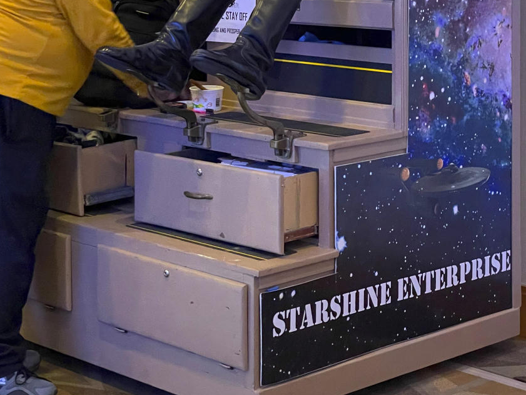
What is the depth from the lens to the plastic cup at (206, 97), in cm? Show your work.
Edges: (191, 98), (222, 98)
True span across the line of sight ≈ 8.5 cm
Span in pixels = 222 - 191 = 31 px
Focal length ≈ 1030 px
Distance from the camera = focal length * true span / span in pixels = 1030 * 8.5 / 31 = 282.4 cm
